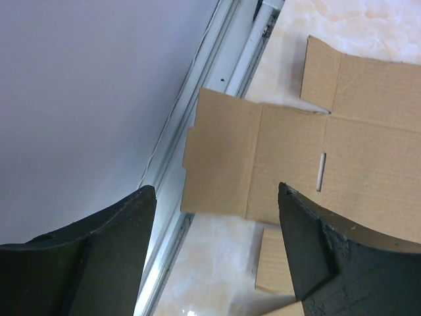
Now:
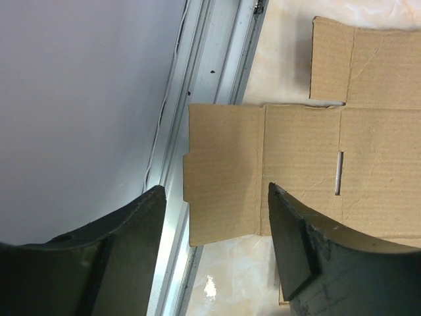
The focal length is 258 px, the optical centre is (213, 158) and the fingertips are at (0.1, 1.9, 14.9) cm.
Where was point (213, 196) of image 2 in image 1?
[208, 170]
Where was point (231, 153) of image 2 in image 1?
[229, 137]
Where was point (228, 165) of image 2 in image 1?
[225, 146]
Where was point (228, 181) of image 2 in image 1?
[223, 161]
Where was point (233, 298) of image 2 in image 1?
[211, 279]
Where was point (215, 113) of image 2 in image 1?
[220, 100]
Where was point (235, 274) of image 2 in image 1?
[217, 255]
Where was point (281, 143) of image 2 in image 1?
[273, 138]
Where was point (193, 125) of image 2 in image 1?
[200, 105]
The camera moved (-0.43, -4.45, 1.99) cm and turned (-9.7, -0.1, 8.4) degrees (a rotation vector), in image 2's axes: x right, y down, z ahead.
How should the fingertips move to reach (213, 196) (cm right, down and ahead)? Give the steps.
Same point in image 1: (208, 170)
Lens distortion: small
With the camera's turn undone = (208, 170) rotated by (9.7, 0.1, -8.4) degrees = (207, 127)
Parallax in y = 127 − 196 = -69 px
Pixels from centre = 127 − 158 = -31 px
Depth = (focal length × move down − pixels from centre × move ahead) ÷ parallax = (258 × (-4.45) − (-31) × 1.99) ÷ (-69) = (-1148.1 − (-61.69)) ÷ (-69) = -1086.41 ÷ (-69) = 15.7 cm
Right of the camera = (x − centre x) × depth ÷ focal length = (213 − 213) × 15.7 ÷ 258 = 0.0 cm
Down from the camera = (y − centre y) × depth ÷ focal length = (196 − 158) × 15.7 ÷ 258 = 2.3 cm
Offset = (right, down, depth) − fingertips = (0.0, 2.3, 15.7) − (0.1, 1.9, 14.9) = (-0.1, 0.4, 0.8) cm
Between the fingers? yes
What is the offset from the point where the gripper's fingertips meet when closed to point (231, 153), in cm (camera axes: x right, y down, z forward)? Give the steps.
Same point in image 1: (229, 137)
Lens distortion: small
With the camera's turn undone = (229, 137) rotated by (9.7, 0.1, -8.4) degrees = (223, 90)
Parallax in y = 90 − 153 = -63 px
Pixels from centre = 90 − 158 = -68 px
Depth = (focal length × move down − pixels from centre × move ahead) ÷ parallax = (258 × (-4.45) − (-68) × 1.99) ÷ (-63) = (-1148.1 − (-135.32)) ÷ (-63) = -1012.78 ÷ (-63) = 16.1 cm
Right of the camera = (x − centre x) × depth ÷ focal length = (231 − 213) × 16.1 ÷ 258 = 1.1 cm
Down from the camera = (y − centre y) × depth ÷ focal length = (153 − 158) × 16.1 ÷ 258 = -0.3 cm
Offset = (right, down, depth) − fingertips = (1.1, -0.3, 16.1) − (0.1, 1.9, 14.9) = (1.0, -2.2, 1.2) cm
Between the fingers? no
